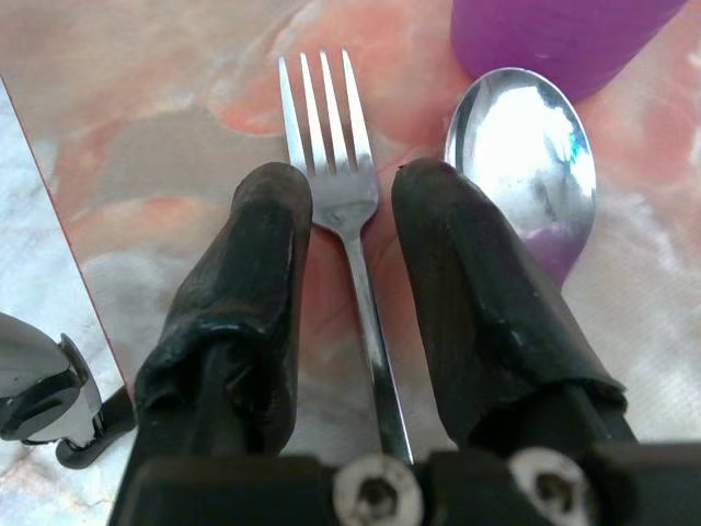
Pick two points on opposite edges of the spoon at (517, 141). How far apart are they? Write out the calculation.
Real span ≈ 4.4 cm
Edges: (469, 89), (593, 224)
Span in the image = √((593 − 469)² + (224 − 89)²) = 183 px
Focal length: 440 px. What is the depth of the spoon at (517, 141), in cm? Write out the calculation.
Depth = focal length × real span ÷ span in the image = 440 × 4.4 ÷ 183 = 10.6 cm
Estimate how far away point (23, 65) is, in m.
0.164
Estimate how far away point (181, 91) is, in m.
0.150
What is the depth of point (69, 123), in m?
0.148
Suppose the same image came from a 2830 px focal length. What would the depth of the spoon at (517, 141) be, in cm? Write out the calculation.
Depth = focal length × real span ÷ span in the image = 2830 × 4.4 ÷ 183 = 68.0 cm
